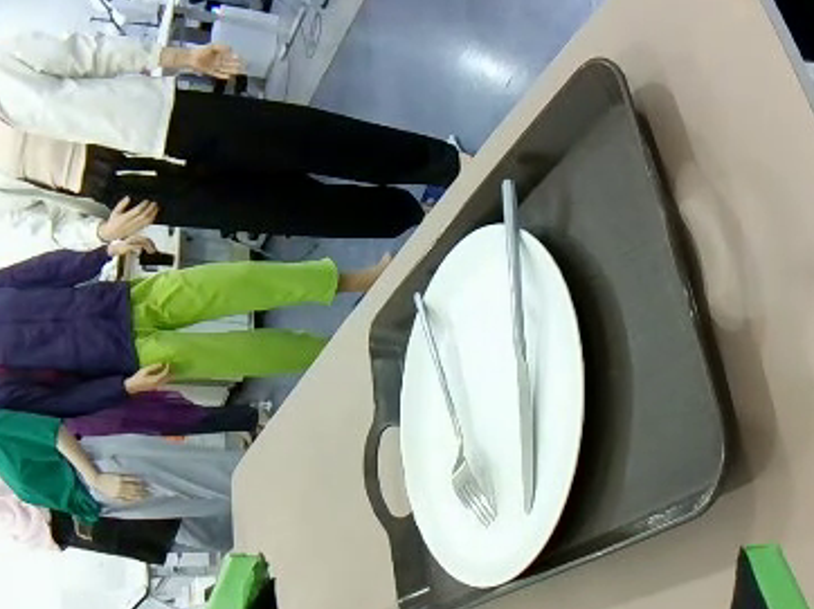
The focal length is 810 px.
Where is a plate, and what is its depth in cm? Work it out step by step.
Position in the image: (468, 311)
Opposite edges: (492, 225), (492, 585)
Apparent size = 585 - 225 = 360 px
True size ≈ 25.8 cm
Distance = focal length * true size / apparent size = 810 * 25.8 / 360 = 58.0 cm
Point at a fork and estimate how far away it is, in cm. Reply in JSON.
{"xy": [468, 486], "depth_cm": 60.0}
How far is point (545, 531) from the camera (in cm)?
49.4
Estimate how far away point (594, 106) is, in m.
0.512
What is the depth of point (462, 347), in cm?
62.9
